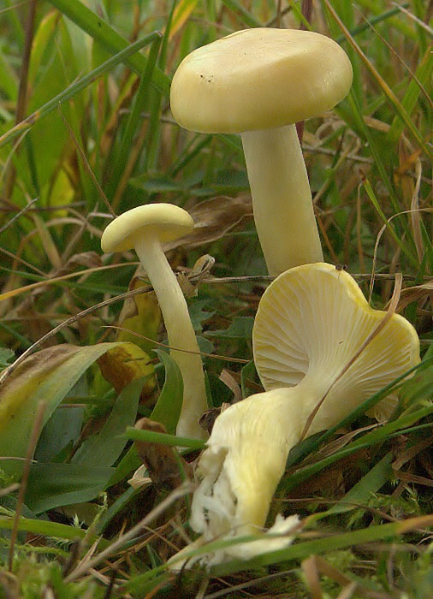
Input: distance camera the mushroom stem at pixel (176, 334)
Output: approx. 21.3 cm
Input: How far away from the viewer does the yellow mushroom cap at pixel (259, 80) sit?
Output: approx. 18.6 cm
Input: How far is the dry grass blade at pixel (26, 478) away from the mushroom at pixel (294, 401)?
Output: approx. 5.7 cm
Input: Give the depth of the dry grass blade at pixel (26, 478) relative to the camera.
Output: approx. 16.4 cm
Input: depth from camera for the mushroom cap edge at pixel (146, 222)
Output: approx. 20.1 cm
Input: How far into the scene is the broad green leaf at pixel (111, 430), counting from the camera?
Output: approx. 20.6 cm
